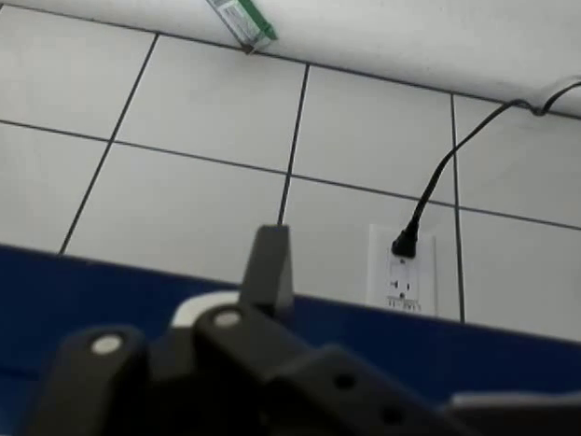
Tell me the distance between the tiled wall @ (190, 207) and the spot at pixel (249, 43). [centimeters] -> 27.0 centimeters.
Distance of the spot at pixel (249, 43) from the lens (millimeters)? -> 896 millimeters.
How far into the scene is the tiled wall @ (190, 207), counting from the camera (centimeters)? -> 74.8 centimeters.
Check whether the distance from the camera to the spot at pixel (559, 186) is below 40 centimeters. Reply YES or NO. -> NO.
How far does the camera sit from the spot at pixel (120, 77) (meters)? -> 0.850 meters.
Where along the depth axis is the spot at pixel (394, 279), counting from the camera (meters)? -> 0.728 meters.
